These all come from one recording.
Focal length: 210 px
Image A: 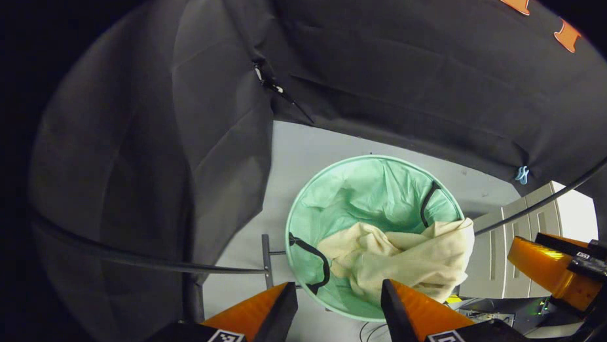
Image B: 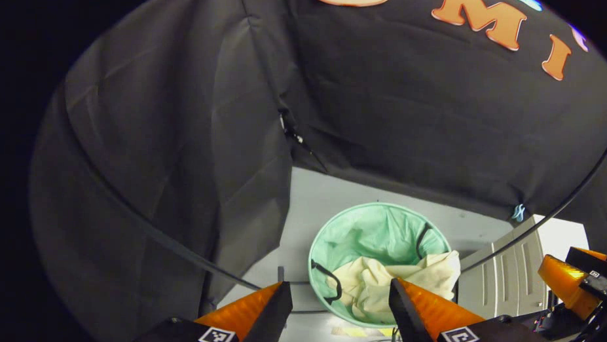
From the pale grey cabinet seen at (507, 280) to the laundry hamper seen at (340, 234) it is 25.2 inches.
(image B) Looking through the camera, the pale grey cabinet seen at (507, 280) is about 13.6 inches away.
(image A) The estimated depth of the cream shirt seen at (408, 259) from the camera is 15.4 inches.
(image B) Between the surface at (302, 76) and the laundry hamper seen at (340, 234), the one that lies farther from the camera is the surface at (302, 76).
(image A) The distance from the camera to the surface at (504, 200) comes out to 31.8 inches.
